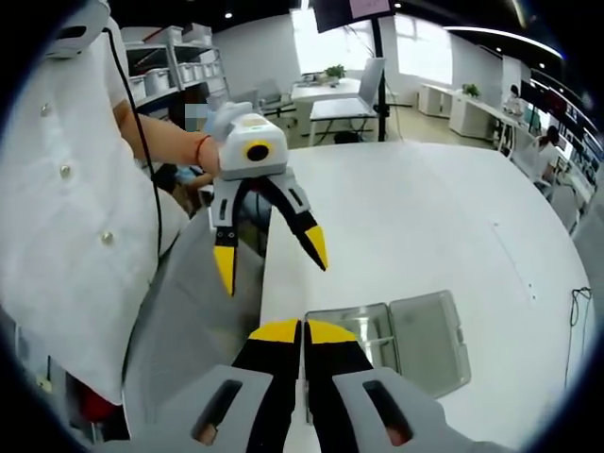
I need to know: is the spot at column 260, row 82 nearer the camera than the spot at column 298, row 211 is? Yes or no?
no
Quick one: depth of the spot at column 343, row 195? Report lengths in millimetres.
The range from the camera to the spot at column 343, row 195 is 489 mm.
Give me the depth of the spot at column 453, row 175. Report lengths in millimetres.
The estimated depth of the spot at column 453, row 175 from the camera is 502 mm.
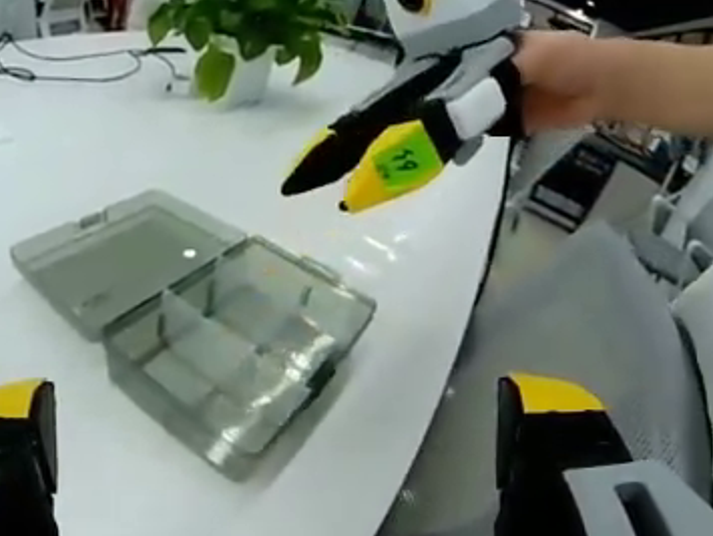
I need to know: is the spot at column 499, row 67 nearer the camera than the spot at column 207, row 41 is? Yes or no?
yes
Quick one: depth of the spot at column 352, row 197? Report lengths in millimetres.
The range from the camera to the spot at column 352, row 197 is 184 mm.
Give me the depth of the spot at column 585, row 374. Report lengths in millimetres.
The estimated depth of the spot at column 585, row 374 from the camera is 258 mm.
